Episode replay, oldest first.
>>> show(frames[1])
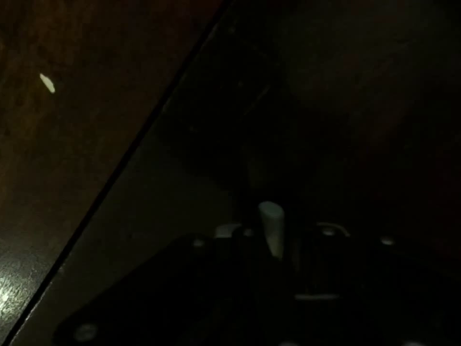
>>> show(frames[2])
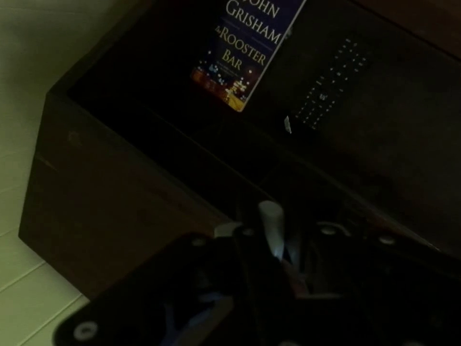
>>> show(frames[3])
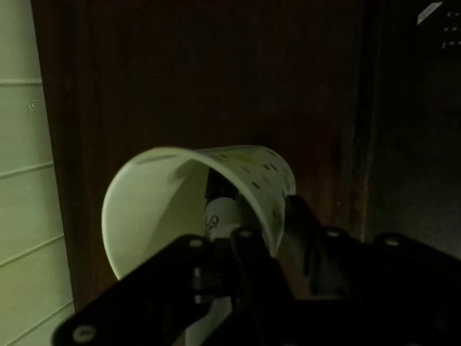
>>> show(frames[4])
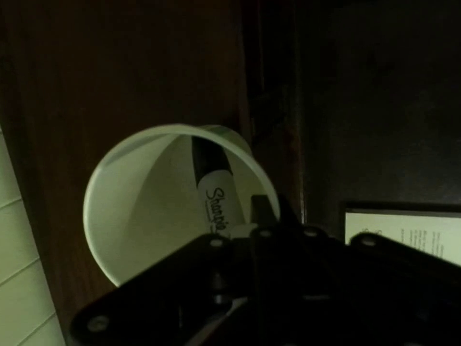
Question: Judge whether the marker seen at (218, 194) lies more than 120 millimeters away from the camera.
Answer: Yep.

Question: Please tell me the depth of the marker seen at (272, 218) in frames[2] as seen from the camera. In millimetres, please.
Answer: Approximately 144 millimeters.

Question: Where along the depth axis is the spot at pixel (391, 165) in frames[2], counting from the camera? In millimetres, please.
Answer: Approximately 529 millimeters.

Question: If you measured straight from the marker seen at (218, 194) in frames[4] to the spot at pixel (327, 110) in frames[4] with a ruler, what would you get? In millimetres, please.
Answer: Approximately 365 millimeters.

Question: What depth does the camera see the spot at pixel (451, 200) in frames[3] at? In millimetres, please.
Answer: Approximately 439 millimeters.

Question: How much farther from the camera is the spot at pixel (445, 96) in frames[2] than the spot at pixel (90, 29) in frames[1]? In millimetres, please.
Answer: 342 millimeters.

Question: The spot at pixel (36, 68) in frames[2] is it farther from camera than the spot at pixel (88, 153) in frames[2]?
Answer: Yep.

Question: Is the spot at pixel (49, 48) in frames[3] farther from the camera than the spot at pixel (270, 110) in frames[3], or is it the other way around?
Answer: The spot at pixel (49, 48) in frames[3].

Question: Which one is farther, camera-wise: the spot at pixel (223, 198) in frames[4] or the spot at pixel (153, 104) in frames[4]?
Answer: The spot at pixel (153, 104) in frames[4].

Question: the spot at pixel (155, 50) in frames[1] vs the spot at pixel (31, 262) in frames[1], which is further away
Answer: The spot at pixel (31, 262) in frames[1].

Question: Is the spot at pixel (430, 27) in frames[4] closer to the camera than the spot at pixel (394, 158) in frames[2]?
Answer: Yep.

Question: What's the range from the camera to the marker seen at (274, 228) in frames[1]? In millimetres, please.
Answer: Approximately 157 millimeters.

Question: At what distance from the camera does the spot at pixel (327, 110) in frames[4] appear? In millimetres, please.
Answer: Approximately 499 millimeters.

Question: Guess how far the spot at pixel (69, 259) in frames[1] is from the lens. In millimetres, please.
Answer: Approximately 184 millimeters.

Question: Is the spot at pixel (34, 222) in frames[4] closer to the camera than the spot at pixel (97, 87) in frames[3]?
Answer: Nope.

